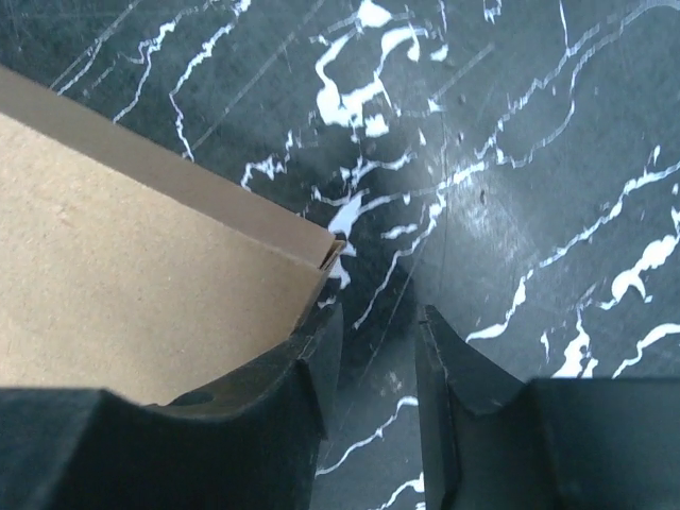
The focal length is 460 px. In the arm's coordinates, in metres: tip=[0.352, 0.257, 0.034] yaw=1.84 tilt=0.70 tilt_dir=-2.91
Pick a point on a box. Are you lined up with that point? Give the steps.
Box: at (137, 275)
Where the gripper would land if lowered straight down: (375, 301)
Gap right in the picture ≈ -0.064 m
Gap up in the picture ≈ 0.018 m
Picture right, in the arm's axes = (cos(yaw), sin(yaw)) = (cos(1.84), sin(1.84)) = (-0.266, 0.964)
Picture up, in the arm's axes = (-sin(yaw), cos(yaw)) = (-0.964, -0.266)
Move = gap right · picture right + gap up · picture up = -0.064 · (-0.266, 0.964) + 0.018 · (-0.964, -0.266) = (0.000, -0.066) m
Goal = tip + move = (0.352, 0.257) + (0.000, -0.066) = (0.352, 0.191) m
Length of the move = √(0.000² + (-0.066)²) = 0.066 m
Lined up (within 0.02 m)? 0.066 ≥ 0.02, so no
